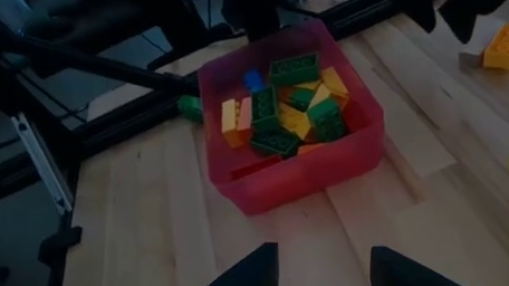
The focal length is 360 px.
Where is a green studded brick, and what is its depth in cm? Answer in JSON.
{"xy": [325, 113], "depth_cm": 38.4}
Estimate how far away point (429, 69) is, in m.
0.468
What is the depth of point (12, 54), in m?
0.493
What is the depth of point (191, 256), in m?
0.399
